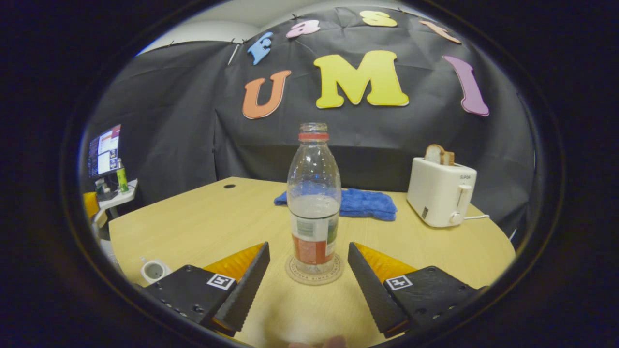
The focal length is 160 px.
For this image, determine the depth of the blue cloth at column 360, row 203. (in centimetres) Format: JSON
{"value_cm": 42.0}
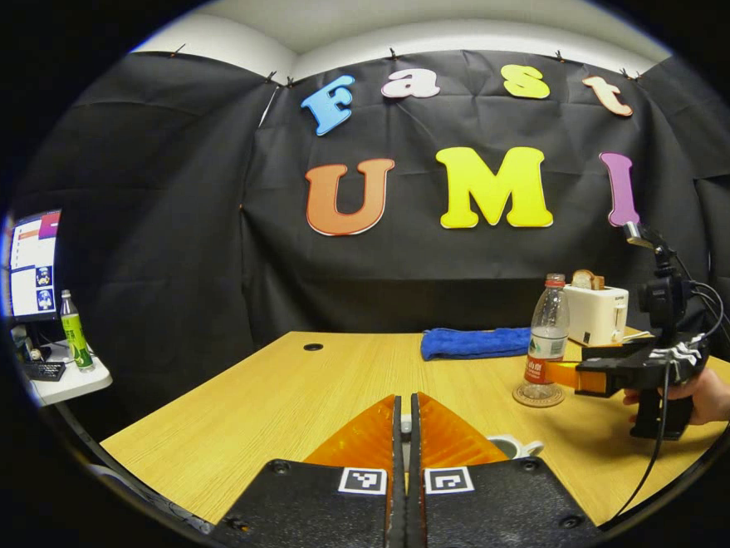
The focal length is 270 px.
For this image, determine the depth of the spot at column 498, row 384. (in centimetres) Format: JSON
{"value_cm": 38.0}
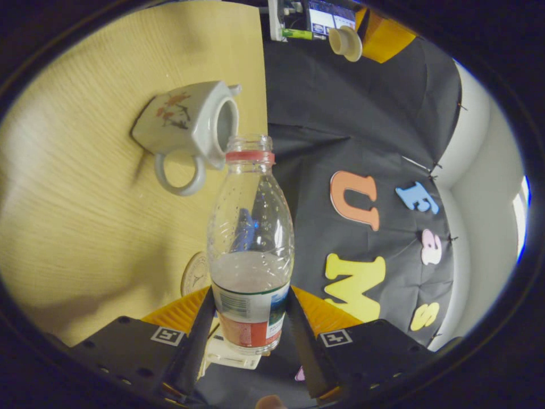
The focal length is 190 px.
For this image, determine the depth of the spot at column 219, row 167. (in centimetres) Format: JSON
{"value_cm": 11.4}
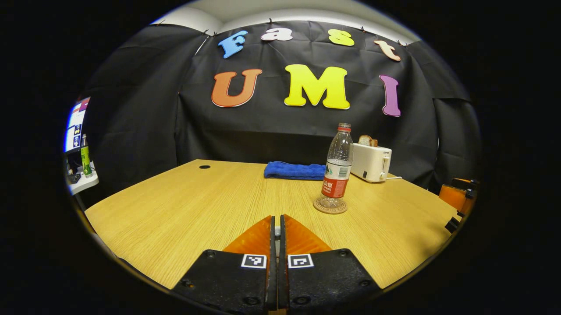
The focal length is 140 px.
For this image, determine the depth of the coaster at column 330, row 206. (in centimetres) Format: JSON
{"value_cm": 29.9}
